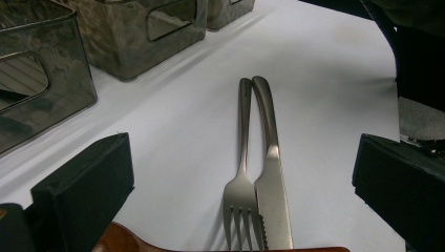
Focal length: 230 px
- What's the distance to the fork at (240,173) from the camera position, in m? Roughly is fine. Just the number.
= 0.17
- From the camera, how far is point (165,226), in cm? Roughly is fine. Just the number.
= 14
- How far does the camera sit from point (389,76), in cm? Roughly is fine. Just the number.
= 32
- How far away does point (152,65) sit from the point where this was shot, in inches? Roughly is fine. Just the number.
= 10
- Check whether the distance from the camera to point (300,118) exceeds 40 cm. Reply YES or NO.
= NO
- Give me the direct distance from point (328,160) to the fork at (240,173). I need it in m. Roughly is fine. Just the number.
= 0.08
